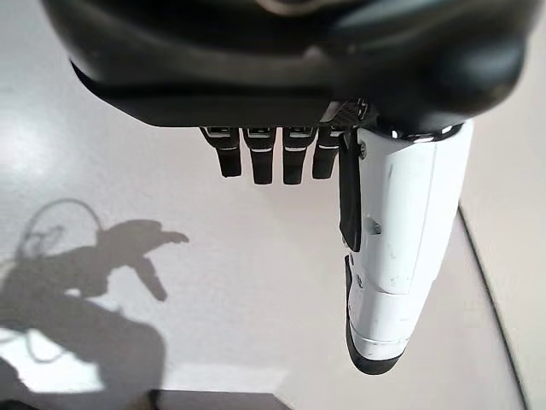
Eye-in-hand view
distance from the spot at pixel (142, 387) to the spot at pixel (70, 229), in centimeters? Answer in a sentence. The spot at pixel (142, 387) and the spot at pixel (70, 229) sit about 30.3 centimeters from each other.
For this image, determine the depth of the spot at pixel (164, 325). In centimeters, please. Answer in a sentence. The distance from the camera to the spot at pixel (164, 325) is 53.0 centimeters.
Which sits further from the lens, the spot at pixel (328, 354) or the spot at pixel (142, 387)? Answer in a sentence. Measured from the camera, the farther of the spot at pixel (142, 387) and the spot at pixel (328, 354) is the spot at pixel (328, 354).
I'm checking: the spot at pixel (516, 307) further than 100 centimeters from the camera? yes
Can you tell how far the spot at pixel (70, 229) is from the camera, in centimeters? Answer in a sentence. The distance between the lens and the spot at pixel (70, 229) is 48.1 centimeters.
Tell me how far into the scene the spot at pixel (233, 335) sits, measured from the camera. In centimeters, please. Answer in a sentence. Relative to the camera, the spot at pixel (233, 335) sits at a depth of 60.5 centimeters.
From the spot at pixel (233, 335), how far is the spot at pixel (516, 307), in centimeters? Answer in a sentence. Going straight from the spot at pixel (233, 335) to the spot at pixel (516, 307) covers 145.4 centimeters.
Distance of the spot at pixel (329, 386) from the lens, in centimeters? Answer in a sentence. The camera depth at the spot at pixel (329, 386) is 72.7 centimeters.
